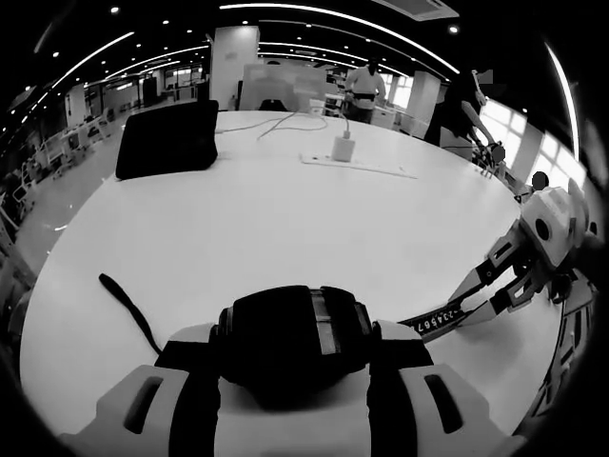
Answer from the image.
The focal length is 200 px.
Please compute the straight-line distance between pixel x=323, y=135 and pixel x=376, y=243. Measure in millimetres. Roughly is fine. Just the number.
453
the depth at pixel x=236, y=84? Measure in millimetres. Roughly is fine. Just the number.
3481
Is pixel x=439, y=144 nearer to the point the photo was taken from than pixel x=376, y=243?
no
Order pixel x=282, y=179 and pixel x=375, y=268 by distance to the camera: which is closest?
pixel x=375, y=268
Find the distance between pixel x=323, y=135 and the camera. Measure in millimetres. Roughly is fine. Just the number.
569
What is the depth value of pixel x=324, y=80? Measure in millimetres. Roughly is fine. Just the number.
850
